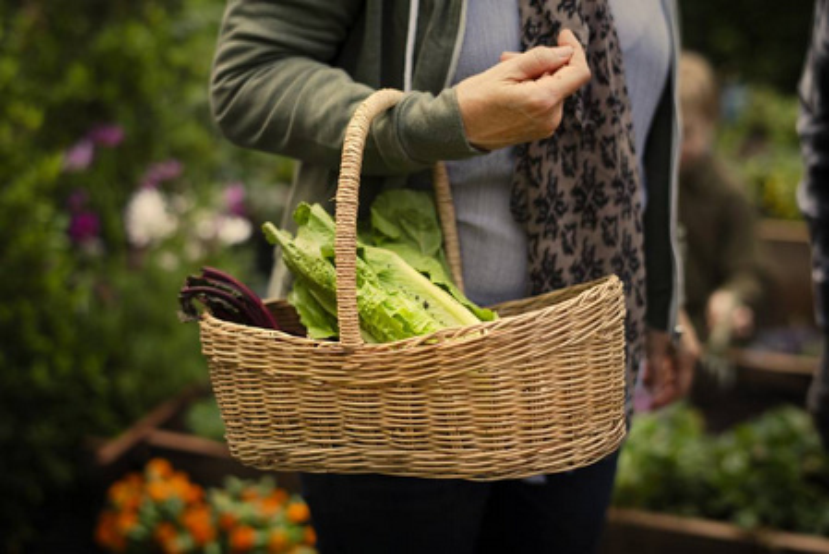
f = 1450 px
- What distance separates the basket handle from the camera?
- I'd say 137 centimetres.
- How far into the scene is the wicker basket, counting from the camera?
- Looks like 134 centimetres.
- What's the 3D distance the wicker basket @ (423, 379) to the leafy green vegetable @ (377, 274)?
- I get 17 centimetres.
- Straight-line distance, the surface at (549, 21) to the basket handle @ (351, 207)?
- Straight line: 31 centimetres.
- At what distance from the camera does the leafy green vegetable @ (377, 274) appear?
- Approximately 147 centimetres.
